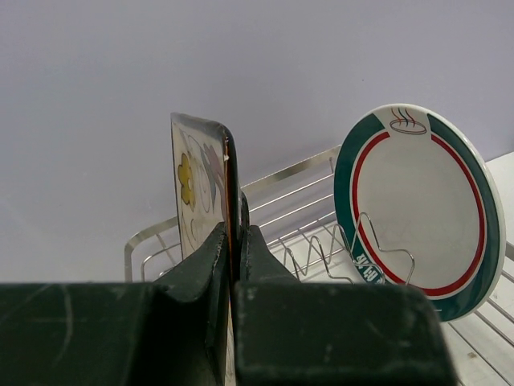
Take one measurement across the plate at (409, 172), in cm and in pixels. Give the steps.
Physical size ≈ 19.0 cm
Opposite edges: (378, 108), (462, 316)
Size in the image = √((462 − 378)² + (316 − 108)²) = 224 px
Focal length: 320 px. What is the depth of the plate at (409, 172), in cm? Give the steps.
Depth = focal length × physical size ÷ size in the image = 320 × 19.0 ÷ 224 = 27.1 cm
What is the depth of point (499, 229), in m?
0.21
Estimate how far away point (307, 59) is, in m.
0.34
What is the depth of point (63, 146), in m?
0.32
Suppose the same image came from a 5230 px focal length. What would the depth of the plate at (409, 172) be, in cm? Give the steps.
Depth = focal length × physical size ÷ size in the image = 5230 × 19.0 ÷ 224 = 443.6 cm
